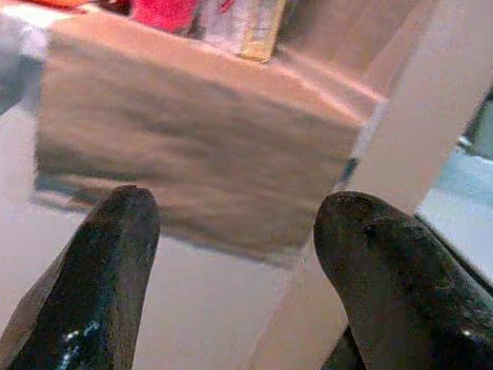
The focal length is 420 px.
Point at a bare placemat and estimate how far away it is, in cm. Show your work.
Pixel: (240, 150)
Opposite edges: (42, 94), (334, 184)
Size in pixels = sqrt((334 - 42)**2 + (184 - 94)**2) = 306 px
Physical size ~ 31.0 cm
Distance from the camera = focal length * physical size / size in pixels = 420 * 31.0 / 306 = 42.5 cm
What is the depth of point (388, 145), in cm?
44.5
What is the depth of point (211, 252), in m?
0.50
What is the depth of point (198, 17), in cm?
78.1
